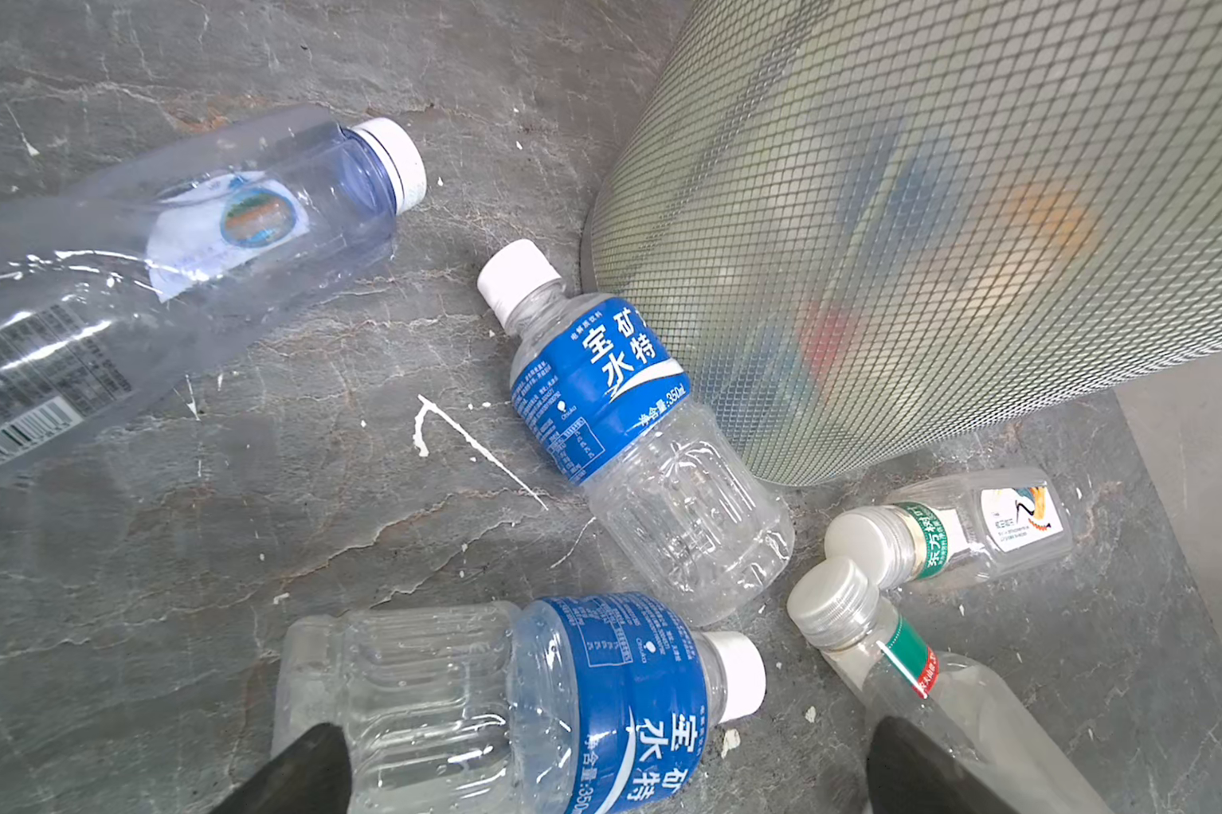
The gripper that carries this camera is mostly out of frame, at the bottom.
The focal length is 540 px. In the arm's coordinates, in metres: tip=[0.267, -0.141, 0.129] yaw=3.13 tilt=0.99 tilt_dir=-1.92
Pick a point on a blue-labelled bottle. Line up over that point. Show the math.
Blue-labelled bottle: at (700, 526)
Where the gripper would land: (456, 747)
Gap right in the picture ≈ 0.070 m
Gap up in the picture ≈ 0.069 m
Picture right, in the arm's axes = (cos(yaw), sin(yaw)) = (cos(3.13), sin(3.13)) = (-1.000, 0.012)
Picture up, in the arm's axes = (-sin(yaw), cos(yaw)) = (-0.012, -1.000)
Move = gap right × picture right + gap up × picture up = 0.070 × (-1.000, 0.012) + 0.069 × (-0.012, -1.000) = (-0.071, -0.068) m
New position = tip + move = (0.267, -0.141) + (-0.071, -0.068) = (0.196, -0.209) m
Distance to move = √((-0.071)² + (-0.068)²) = 0.098 m
Lined up before the move (within 0.02 m)? 0.098 ≥ 0.02, so no
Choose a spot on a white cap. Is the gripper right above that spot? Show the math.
White cap: at (381, 131)
Where the gripper would land: (456, 747)
Gap right in the picture ≈ -0.062 m
Gap up in the picture ≈ 0.202 m
Picture right, in the arm's axes = (cos(yaw), sin(yaw)) = (cos(3.13), sin(3.13)) = (-1.000, 0.012)
Picture up, in the arm's axes = (-sin(yaw), cos(yaw)) = (-0.012, -1.000)
Move = gap right × picture right + gap up × picture up = -0.062 × (-1.000, 0.012) + 0.202 × (-0.012, -1.000) = (0.060, -0.203) m
New position = tip + move = (0.267, -0.141) + (0.060, -0.203) = (0.327, -0.344) m
Distance to move = √(0.060² + (-0.203)²) = 0.212 m
Lined up (within 0.02 m)? 0.212 ≥ 0.02, so no
